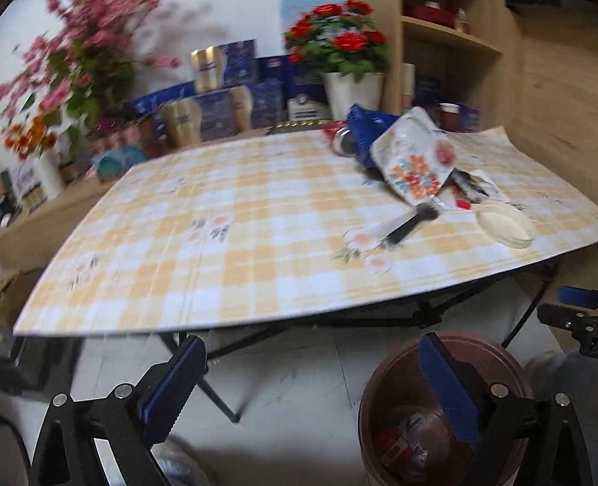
<question>Which is the more distant of the spot at x=227, y=131 and the spot at x=102, y=215?</question>
<answer>spot at x=227, y=131</answer>
<question>Tell me the distance from the viewpoint to the bin at x=371, y=403. Give it in centimetres. Round it. Digits only.</question>
<answer>27</answer>
<question>Check whether the distance from the camera to the spot at x=394, y=384 is below 70 cm. (yes/no)</question>
<answer>yes</answer>
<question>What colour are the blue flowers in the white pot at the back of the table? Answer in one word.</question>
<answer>Red</answer>
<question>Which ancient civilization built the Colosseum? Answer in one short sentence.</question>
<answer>The ancient Romans built the Colosseum.</answer>
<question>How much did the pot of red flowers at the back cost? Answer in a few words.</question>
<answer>Can't tell from the photo</answer>
<question>Along the viewing direction, how far away is the spot at x=206, y=287 (centimetres)? Round it. Digits only.</question>
<answer>23</answer>
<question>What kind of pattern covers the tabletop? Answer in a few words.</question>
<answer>Yellow-and-white checks with flowers</answer>
